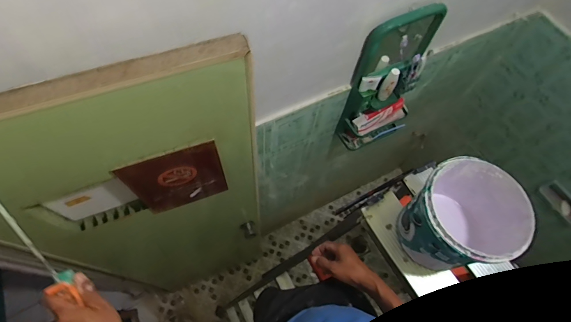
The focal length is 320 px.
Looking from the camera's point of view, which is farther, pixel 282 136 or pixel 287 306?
pixel 282 136

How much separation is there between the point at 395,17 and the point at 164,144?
68.4 cm

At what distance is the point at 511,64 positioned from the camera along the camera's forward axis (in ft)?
4.975

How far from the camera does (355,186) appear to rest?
2.619 m

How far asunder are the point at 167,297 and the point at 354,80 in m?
1.928

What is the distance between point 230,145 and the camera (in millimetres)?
749

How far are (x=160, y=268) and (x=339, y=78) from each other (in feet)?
6.131

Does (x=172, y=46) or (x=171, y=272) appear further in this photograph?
(x=171, y=272)

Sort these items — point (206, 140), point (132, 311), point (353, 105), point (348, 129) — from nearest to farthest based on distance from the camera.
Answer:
1. point (206, 140)
2. point (353, 105)
3. point (348, 129)
4. point (132, 311)

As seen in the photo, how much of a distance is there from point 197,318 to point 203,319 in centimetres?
4.2

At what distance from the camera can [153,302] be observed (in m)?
2.160

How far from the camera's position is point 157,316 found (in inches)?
83.83

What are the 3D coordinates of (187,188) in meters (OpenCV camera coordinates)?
(-0.267, 0.076, 0.882)

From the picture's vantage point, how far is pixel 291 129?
1.169 metres

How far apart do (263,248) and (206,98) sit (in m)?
1.941

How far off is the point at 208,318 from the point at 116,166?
6.092 feet

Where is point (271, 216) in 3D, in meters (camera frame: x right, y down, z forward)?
(-0.096, 0.377, 2.194)

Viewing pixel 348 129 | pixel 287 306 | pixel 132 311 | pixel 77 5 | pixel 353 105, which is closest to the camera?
pixel 77 5

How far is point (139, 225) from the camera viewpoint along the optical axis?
2193 mm

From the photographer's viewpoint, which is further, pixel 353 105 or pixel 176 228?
pixel 176 228

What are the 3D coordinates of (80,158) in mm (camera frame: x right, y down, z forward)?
(-392, -4, 620)

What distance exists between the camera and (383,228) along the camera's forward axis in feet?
2.173

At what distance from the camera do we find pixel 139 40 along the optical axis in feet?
1.838
